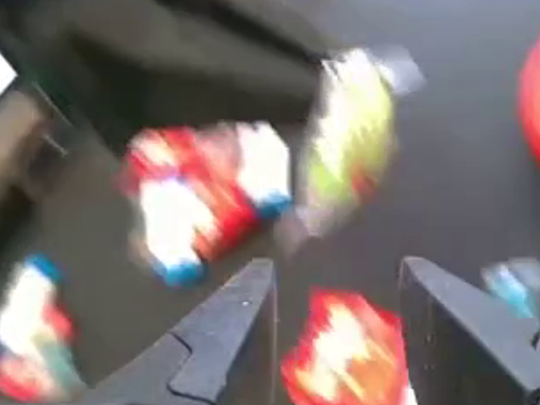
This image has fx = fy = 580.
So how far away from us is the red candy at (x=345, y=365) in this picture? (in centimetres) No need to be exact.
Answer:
~37 cm
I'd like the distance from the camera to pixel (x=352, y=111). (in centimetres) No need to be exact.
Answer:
~14 cm
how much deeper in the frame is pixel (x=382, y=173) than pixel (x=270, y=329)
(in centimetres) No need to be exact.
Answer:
~34 cm
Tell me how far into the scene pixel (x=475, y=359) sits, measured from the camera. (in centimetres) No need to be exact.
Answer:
~7 cm
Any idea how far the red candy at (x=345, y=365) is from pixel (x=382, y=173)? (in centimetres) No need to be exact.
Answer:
~14 cm
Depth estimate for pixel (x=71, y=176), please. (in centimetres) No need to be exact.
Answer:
~63 cm
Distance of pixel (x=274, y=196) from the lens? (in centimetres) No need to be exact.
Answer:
~46 cm
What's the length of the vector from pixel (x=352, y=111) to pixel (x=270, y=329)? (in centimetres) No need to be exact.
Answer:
~7 cm
